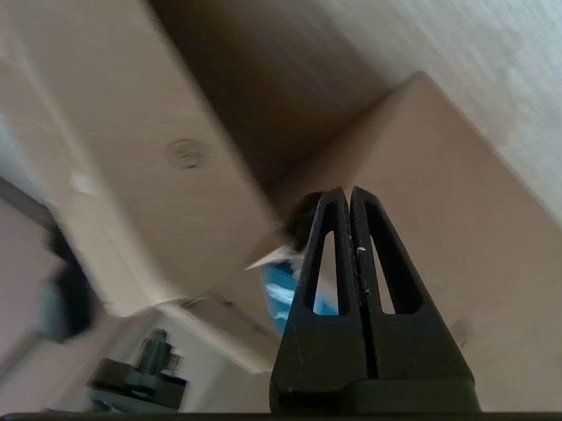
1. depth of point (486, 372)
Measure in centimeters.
approx. 17.7 centimeters
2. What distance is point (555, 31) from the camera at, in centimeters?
approx. 14.9 centimeters
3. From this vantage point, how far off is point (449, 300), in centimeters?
approx. 17.1 centimeters
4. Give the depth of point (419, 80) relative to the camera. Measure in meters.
approx. 0.194 meters
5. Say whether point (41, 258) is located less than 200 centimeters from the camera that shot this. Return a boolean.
true
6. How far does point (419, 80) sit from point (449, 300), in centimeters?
approx. 11.2 centimeters
